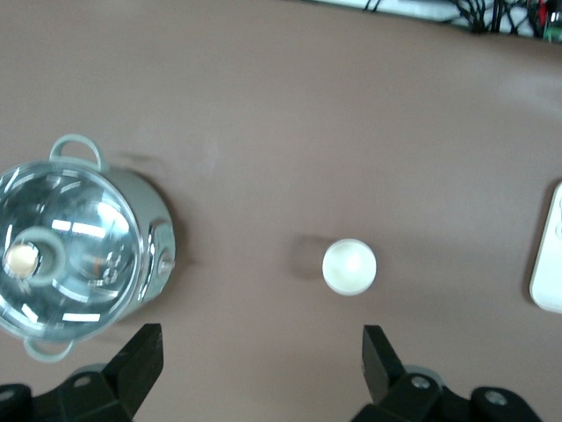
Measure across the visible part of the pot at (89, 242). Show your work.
True span ≈ 23.7 cm
Opposite edges: (18, 166), (118, 318)
Span in pixels = √((118 − 18)² + (318 − 166)²) = 182 px
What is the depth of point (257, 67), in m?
0.562
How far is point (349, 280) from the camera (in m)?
0.492
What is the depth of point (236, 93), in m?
0.564
